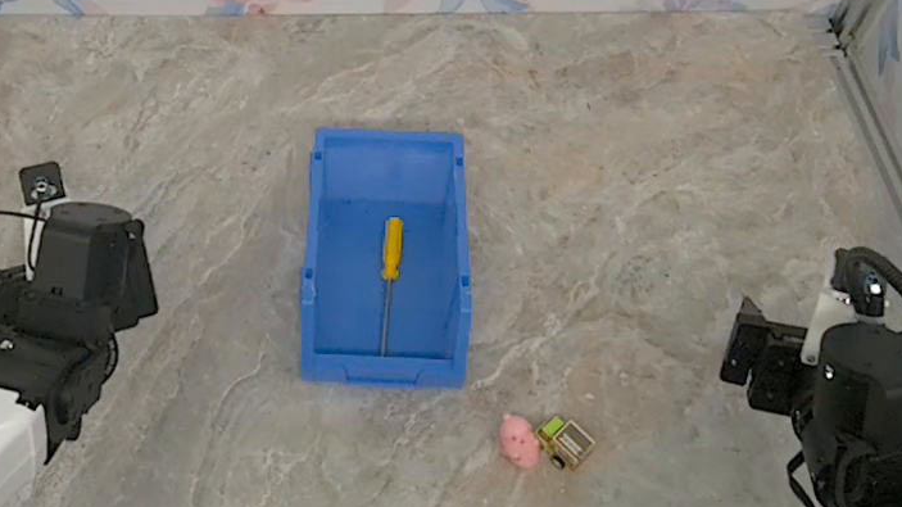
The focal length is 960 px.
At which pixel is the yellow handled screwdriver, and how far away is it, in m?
(395, 235), 1.010 m
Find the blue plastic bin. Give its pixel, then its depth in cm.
(357, 327), 95.2 cm
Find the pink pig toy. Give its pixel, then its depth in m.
(517, 440), 0.861 m
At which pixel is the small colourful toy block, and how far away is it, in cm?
(565, 446), 85.2 cm
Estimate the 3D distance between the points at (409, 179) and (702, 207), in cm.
32.2
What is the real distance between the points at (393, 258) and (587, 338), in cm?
20.9
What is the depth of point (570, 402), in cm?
91.4
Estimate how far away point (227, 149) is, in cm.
110.5
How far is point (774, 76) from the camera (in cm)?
116.9
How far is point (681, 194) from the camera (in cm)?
107.0
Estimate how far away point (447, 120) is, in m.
1.129
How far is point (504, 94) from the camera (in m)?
1.156
